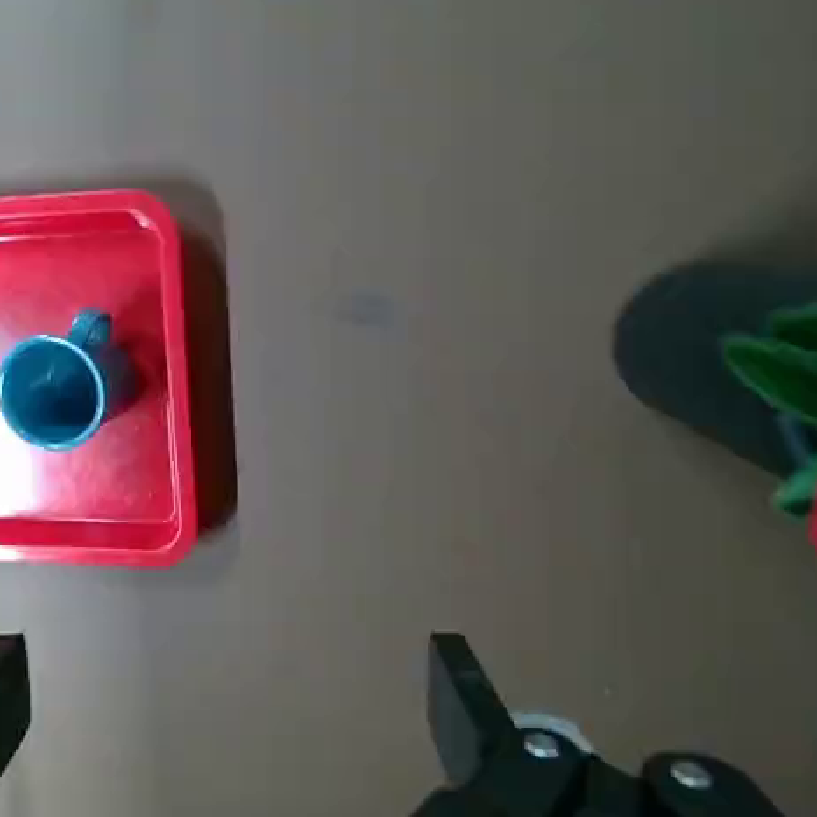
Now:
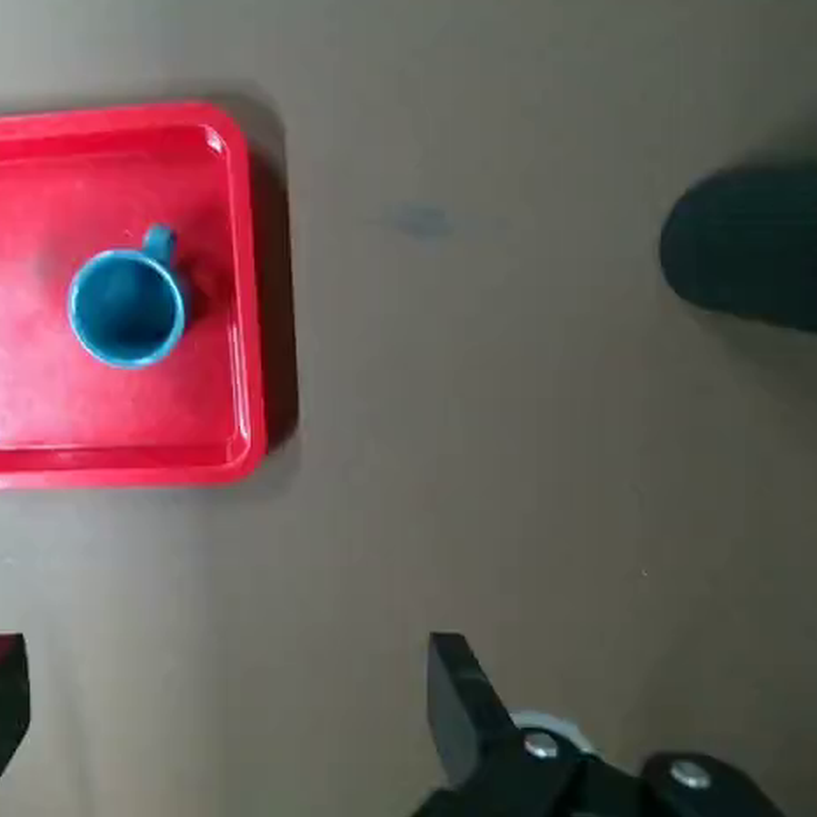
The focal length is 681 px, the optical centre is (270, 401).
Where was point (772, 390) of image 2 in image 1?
[738, 499]
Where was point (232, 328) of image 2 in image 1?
[167, 410]
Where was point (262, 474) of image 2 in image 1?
[195, 558]
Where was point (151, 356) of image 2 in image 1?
[71, 441]
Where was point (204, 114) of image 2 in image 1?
[136, 202]
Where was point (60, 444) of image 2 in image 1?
[2, 516]
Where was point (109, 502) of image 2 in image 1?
[49, 576]
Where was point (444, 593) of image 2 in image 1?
[386, 694]
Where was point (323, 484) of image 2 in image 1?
[260, 572]
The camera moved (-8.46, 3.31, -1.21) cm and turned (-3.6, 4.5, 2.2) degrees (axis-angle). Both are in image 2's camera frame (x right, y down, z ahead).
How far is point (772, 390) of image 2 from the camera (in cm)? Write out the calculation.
Same point in image 1: (738, 499)
Lens distortion: small
With the camera's turn undone = (738, 499) rotated by (3.6, -4.5, -2.2) degrees = (663, 436)
Disparity in x = 663 - 772 = -109 px
Pixels from centre = 663 - 270 = 393 px
Depth = (focal length * move right - pixels from centre * move ahead) / disparity = (681 * (-8.46) - 393 * (-1.21)) / (-109) = (-5761.26 - (-475.53)) / (-109) = -5285.73 / (-109) = 48.5 cm
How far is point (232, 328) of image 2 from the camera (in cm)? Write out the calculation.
Same point in image 1: (167, 410)
Lens distortion: small
With the camera's turn undone = (167, 410) rotated by (3.6, -4.5, -2.2) degrees = (111, 372)
Disparity in x = 111 - 232 = -121 px
Pixels from centre = 111 - 270 = -159 px
Depth = (focal length * move right - pixels from centre * move ahead) / disparity = (681 * (-8.46) - (-159) * (-1.21)) / (-121) = (-5761.26 - 192.39) / (-121) = -5953.65 / (-121) = 49.2 cm
